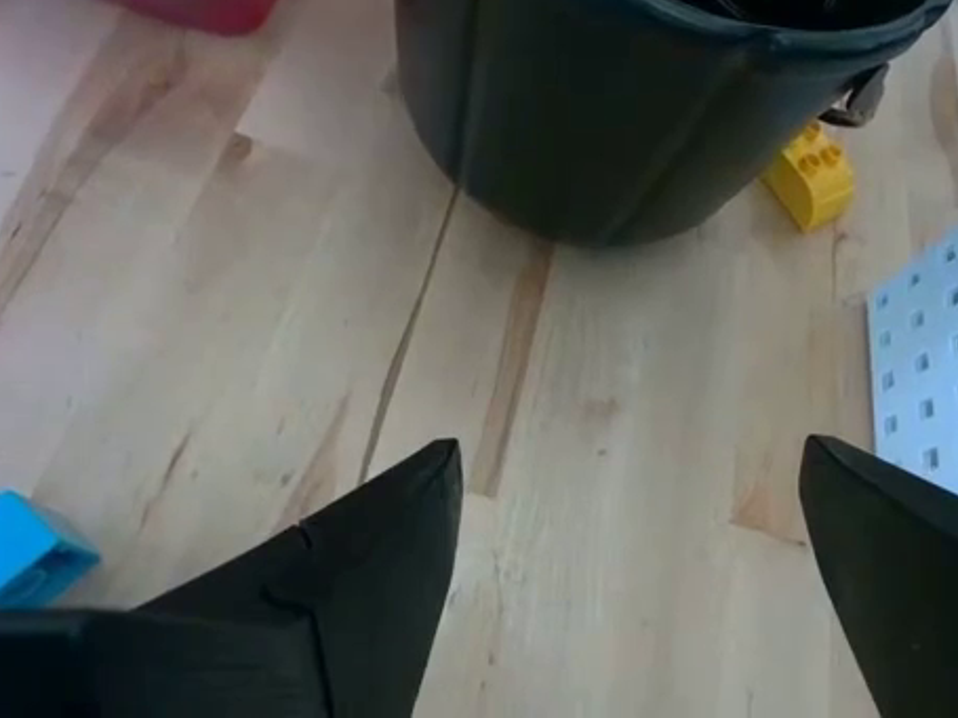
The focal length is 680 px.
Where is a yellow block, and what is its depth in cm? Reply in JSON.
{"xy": [811, 180], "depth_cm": 31.5}
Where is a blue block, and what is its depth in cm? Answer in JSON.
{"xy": [11, 556], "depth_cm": 15.9}
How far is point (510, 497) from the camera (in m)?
0.233
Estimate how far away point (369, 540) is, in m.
0.071
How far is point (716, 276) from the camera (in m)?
0.299
